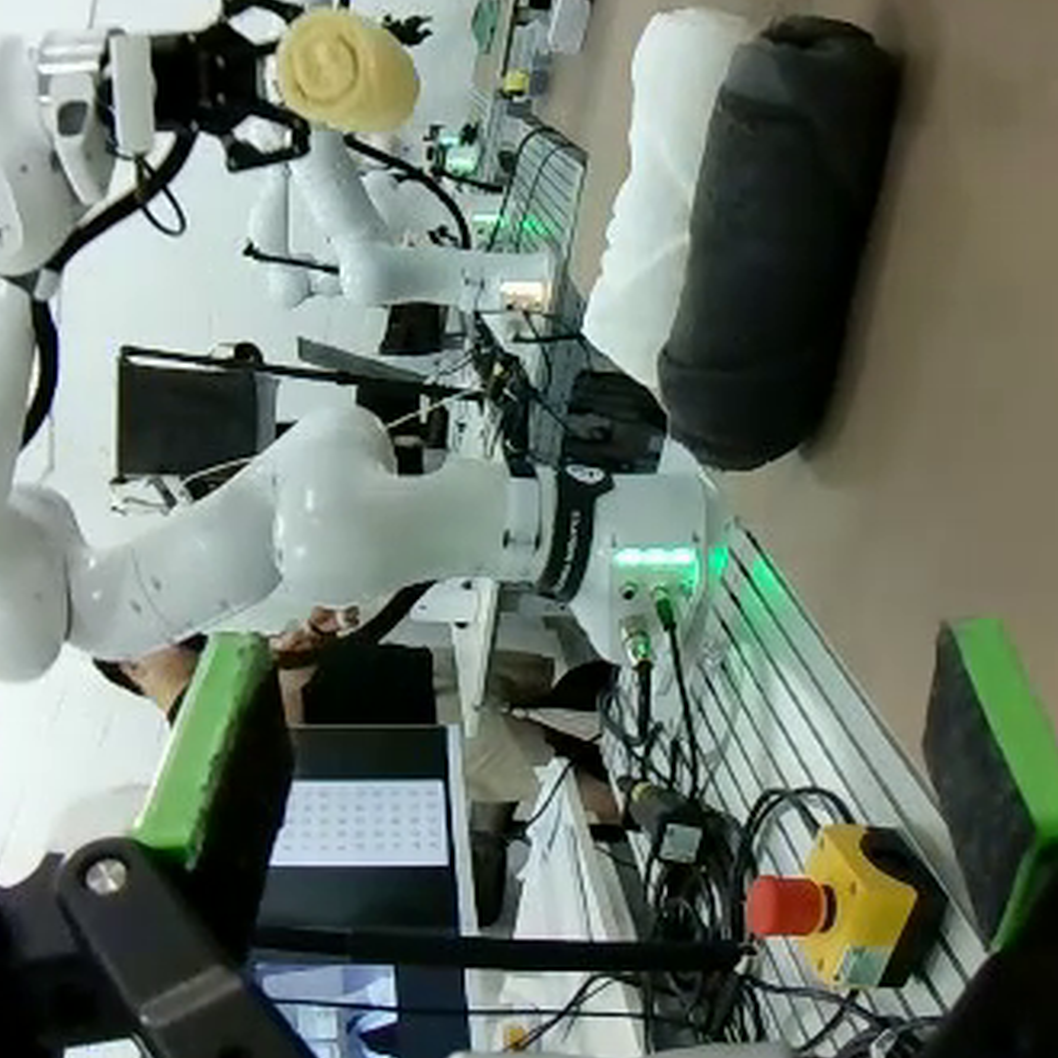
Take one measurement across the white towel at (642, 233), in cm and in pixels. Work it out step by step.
Actual size ≈ 21.0 cm
Endpoints: (610, 357), (702, 10)
Size in the image = sqrt((702 - 610)^2 + (357 - 10)^2) = 359 px
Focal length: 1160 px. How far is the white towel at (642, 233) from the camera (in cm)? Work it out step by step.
Depth = focal length * actual size / size in the image = 1160 * 21.0 / 359 = 67.9 cm
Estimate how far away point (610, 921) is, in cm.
107.0
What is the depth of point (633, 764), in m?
1.149
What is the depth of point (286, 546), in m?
0.962
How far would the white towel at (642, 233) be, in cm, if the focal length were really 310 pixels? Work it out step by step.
Depth = focal length * actual size / size in the image = 310 * 21.0 / 359 = 18.1 cm
